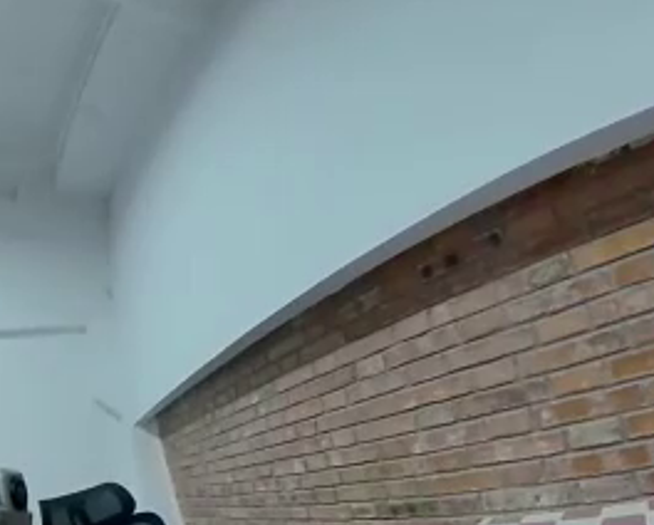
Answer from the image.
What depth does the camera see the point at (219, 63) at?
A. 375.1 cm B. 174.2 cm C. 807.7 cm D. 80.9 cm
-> B. 174.2 cm
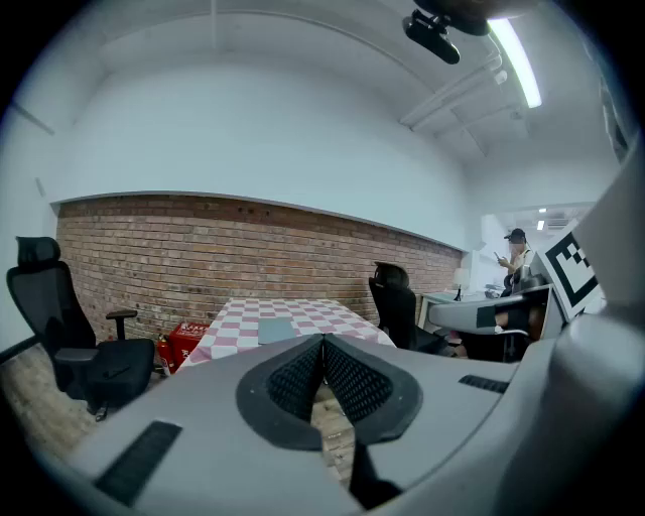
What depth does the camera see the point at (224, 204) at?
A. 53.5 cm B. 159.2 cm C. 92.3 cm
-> C. 92.3 cm
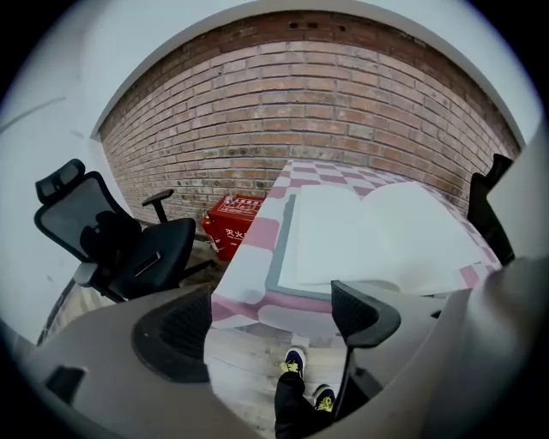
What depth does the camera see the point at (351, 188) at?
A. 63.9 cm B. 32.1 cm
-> B. 32.1 cm
